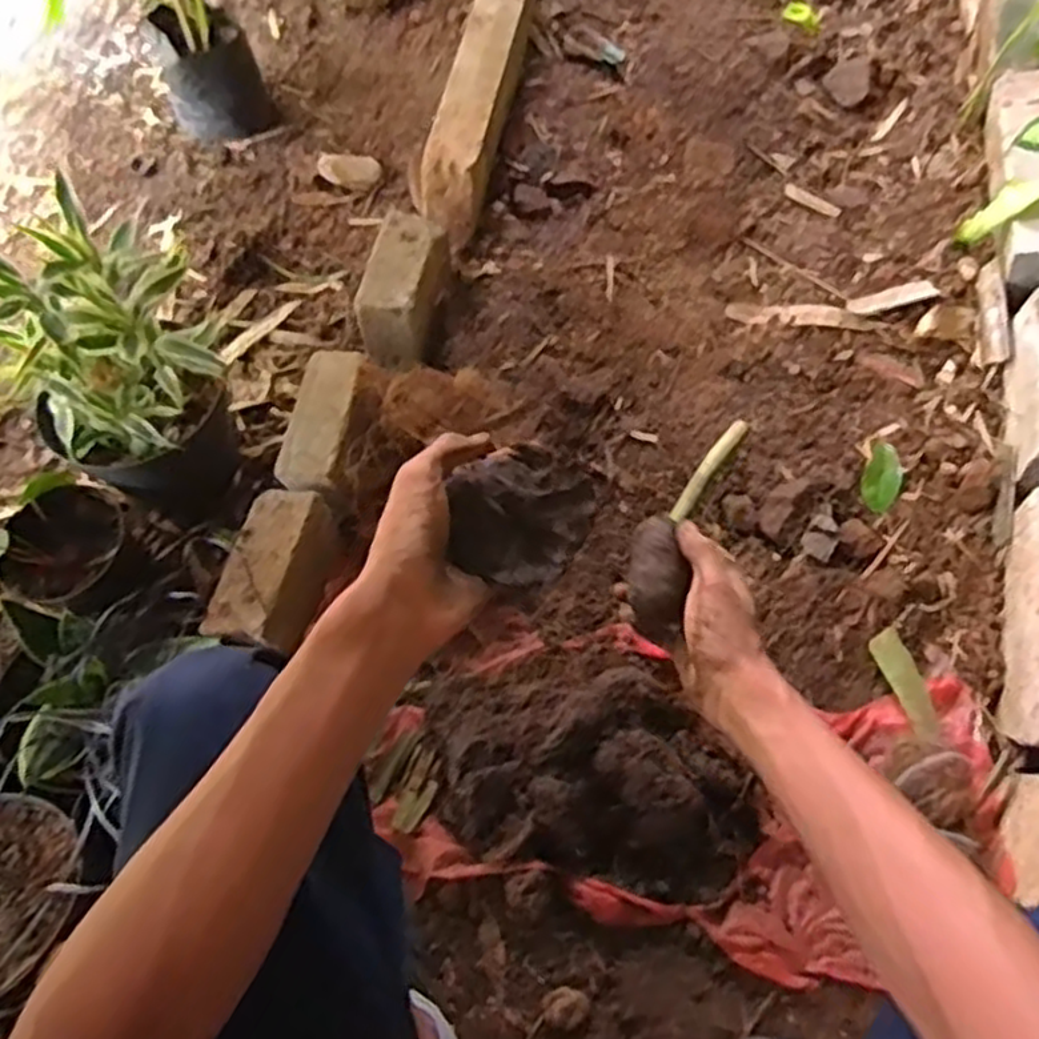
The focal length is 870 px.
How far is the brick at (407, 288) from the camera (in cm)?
117.6
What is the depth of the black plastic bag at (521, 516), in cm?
51.5
